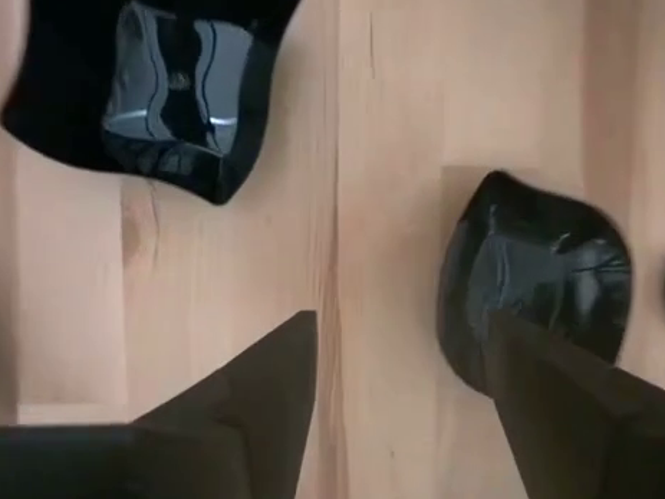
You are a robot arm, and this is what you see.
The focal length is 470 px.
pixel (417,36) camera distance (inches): 7.8
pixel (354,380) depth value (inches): 8.2
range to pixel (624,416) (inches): 2.3
